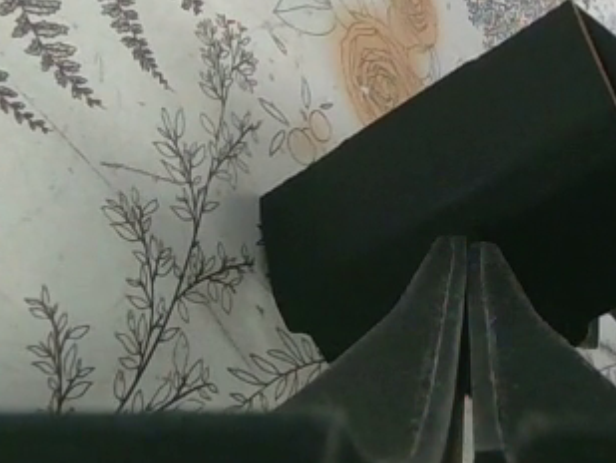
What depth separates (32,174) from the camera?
147mm

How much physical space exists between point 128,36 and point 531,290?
90 millimetres

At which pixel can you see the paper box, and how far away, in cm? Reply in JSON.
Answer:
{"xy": [463, 170], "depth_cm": 15.0}

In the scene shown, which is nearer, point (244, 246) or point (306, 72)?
point (244, 246)

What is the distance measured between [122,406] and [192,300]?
0.078 ft

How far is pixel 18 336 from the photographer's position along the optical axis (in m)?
0.139

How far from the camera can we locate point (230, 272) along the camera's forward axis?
175 mm

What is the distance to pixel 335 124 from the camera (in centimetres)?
21.6

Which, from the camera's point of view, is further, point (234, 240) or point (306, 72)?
point (306, 72)

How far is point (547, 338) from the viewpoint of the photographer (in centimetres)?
9.7

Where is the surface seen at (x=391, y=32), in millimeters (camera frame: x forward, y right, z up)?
(250, 25, 58)

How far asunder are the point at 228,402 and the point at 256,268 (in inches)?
1.11

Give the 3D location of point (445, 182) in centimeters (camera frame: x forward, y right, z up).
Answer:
(15.2, 2.5, 0.9)

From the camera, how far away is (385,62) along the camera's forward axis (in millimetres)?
243

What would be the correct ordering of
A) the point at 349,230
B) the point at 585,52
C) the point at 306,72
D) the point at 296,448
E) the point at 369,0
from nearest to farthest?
the point at 296,448 < the point at 585,52 < the point at 349,230 < the point at 306,72 < the point at 369,0

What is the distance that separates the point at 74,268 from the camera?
14.9 centimetres

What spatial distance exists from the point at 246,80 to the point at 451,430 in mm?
130

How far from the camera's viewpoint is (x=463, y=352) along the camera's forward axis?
97 millimetres
